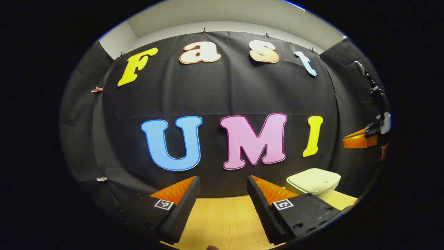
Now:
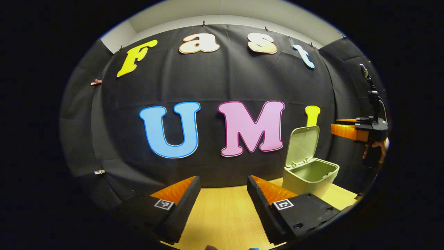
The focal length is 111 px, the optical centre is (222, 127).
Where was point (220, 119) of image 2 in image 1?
[222, 133]
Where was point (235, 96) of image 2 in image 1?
[237, 110]
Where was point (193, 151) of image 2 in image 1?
[195, 165]
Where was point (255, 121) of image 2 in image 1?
[257, 135]
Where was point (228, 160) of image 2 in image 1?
[230, 173]
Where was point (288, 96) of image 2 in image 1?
[291, 107]
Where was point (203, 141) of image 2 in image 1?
[205, 155]
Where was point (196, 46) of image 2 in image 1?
[196, 56]
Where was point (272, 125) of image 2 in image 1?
[274, 138]
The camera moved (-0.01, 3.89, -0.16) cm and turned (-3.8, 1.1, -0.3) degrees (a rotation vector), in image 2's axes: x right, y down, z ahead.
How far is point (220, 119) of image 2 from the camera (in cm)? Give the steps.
Match in image 1: (222, 133)
Lens distortion: small
With the camera's turn undone = (222, 133) rotated by (3.8, -1.1, 0.3) degrees = (220, 126)
Shift in y = 126 − 119 = 7 px, too small to triangulate
Depth ≈ 49.0 cm
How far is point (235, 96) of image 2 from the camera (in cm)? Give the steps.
Match in image 1: (237, 110)
Lens distortion: too large to triangulate
Depth ≈ 48.5 cm
